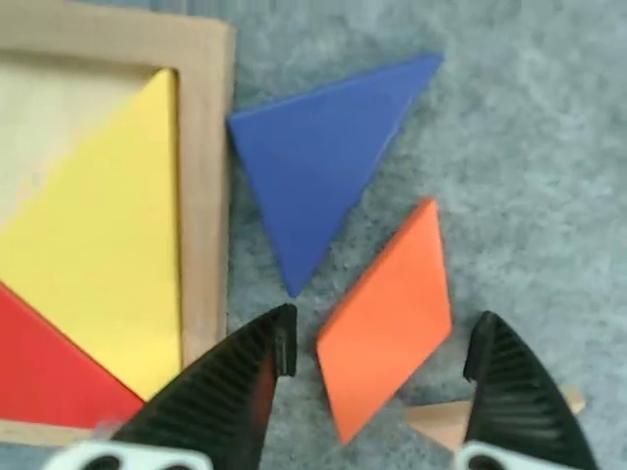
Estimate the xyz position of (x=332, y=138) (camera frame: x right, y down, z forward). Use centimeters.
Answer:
(0.2, -2.2, 9.9)

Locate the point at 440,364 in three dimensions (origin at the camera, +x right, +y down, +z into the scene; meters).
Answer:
(0.033, 0.037, 0.127)

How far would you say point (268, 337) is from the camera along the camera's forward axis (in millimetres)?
107

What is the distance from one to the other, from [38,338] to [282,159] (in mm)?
84

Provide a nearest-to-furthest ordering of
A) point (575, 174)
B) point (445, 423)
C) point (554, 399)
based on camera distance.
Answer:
point (554, 399)
point (575, 174)
point (445, 423)

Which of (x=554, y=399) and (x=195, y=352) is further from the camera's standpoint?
(x=195, y=352)

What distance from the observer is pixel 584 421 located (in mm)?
133

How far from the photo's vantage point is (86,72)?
3.98 inches

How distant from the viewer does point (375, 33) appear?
98 millimetres

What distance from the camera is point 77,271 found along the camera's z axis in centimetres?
11.2

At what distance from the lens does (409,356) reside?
4.60 inches

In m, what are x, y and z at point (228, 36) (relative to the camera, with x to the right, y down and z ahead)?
(-0.020, -0.042, 0.094)

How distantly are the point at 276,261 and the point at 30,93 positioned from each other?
71mm

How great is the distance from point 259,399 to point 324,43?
0.079 meters

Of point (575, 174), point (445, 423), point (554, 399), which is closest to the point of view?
point (554, 399)

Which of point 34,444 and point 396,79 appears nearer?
point 396,79

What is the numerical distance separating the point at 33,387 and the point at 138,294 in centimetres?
4.7

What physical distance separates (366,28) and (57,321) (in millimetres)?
107

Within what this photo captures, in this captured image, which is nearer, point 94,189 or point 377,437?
point 94,189

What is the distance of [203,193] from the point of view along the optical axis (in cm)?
10.4

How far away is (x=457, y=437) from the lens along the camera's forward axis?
0.126 meters

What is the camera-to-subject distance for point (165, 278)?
0.112m

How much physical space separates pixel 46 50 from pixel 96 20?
0.54 inches
